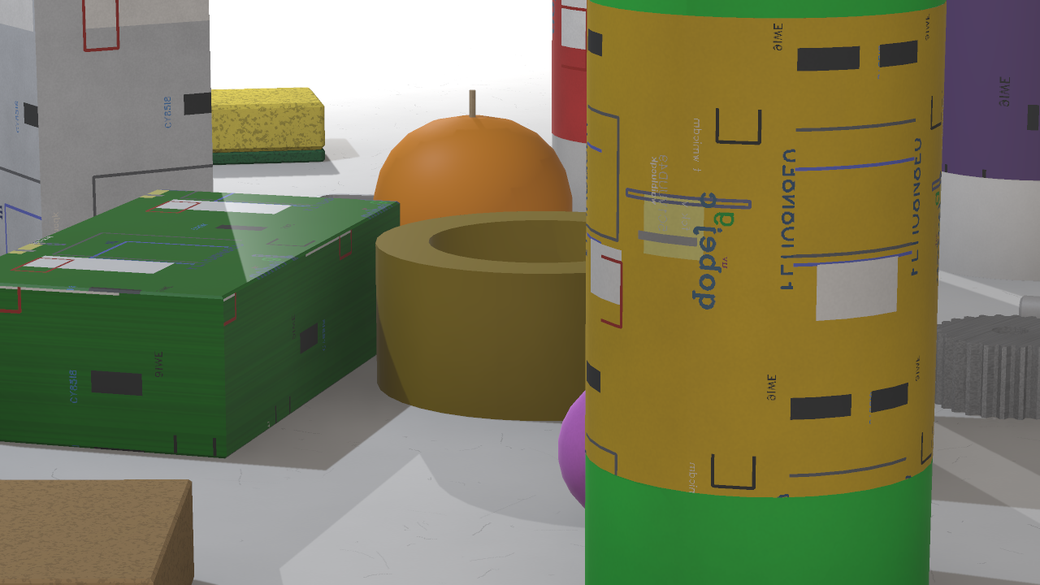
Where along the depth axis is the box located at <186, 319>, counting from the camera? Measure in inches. 34.6 inches.
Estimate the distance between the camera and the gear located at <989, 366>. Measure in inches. 36.6 inches.
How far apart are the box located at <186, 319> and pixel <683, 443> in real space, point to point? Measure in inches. 9.0 inches.
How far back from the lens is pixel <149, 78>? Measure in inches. 43.4 inches.
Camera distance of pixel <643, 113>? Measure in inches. 27.2 inches.
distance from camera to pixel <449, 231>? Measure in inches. 39.2 inches.
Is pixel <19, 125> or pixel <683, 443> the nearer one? Pixel <683, 443>.
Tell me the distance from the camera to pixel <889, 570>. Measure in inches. 28.1 inches.
